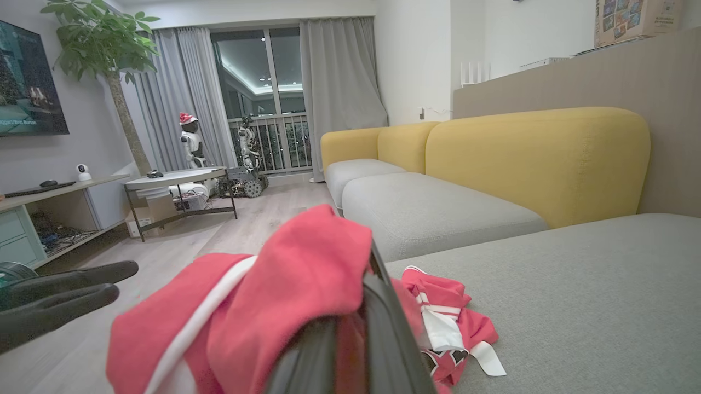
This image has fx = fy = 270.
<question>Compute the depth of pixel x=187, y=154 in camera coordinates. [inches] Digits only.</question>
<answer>125.6</answer>
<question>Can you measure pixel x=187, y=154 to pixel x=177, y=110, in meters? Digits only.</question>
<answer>0.561</answer>
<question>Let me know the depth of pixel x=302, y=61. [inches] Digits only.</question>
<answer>138.2</answer>
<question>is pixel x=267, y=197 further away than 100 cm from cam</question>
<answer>Yes</answer>
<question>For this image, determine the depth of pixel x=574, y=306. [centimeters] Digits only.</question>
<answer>43.0</answer>
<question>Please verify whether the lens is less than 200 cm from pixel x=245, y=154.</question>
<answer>No</answer>
